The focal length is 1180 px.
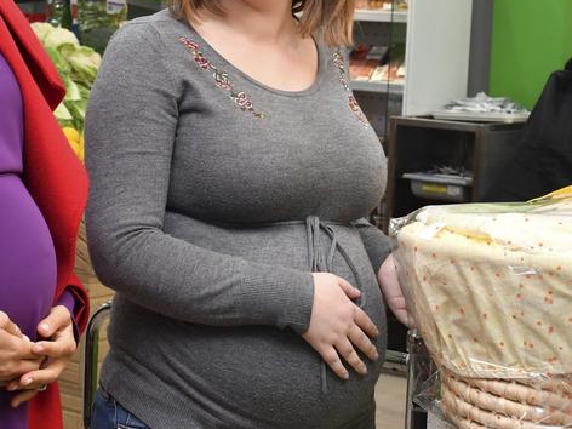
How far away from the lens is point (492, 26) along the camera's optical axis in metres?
6.17

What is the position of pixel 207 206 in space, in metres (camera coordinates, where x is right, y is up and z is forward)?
(-0.10, 0.01, 1.50)

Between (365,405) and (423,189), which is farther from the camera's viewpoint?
(423,189)

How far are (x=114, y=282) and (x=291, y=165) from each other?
27cm

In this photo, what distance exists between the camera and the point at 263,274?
1.44 metres

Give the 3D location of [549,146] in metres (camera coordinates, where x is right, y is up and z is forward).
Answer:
(0.72, 0.19, 3.22)

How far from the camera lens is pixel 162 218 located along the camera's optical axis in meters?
1.48

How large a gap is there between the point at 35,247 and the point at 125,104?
0.71 feet

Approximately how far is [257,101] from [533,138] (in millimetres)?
1897

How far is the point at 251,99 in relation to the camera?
60.1 inches

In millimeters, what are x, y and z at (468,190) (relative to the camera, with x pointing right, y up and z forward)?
(846, 111, 5476)

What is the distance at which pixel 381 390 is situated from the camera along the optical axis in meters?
4.98

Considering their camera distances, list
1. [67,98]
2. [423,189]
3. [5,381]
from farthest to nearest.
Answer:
[423,189] > [67,98] > [5,381]

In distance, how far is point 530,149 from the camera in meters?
3.29

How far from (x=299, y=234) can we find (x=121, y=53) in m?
0.33

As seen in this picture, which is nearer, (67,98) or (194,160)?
(194,160)

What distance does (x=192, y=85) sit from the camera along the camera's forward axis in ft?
4.89

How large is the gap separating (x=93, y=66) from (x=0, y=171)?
228cm

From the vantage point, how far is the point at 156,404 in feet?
4.94

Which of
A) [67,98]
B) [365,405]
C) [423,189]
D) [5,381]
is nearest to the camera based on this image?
[5,381]

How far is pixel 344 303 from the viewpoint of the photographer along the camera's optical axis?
1.48m

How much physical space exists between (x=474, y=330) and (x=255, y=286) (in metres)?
0.33
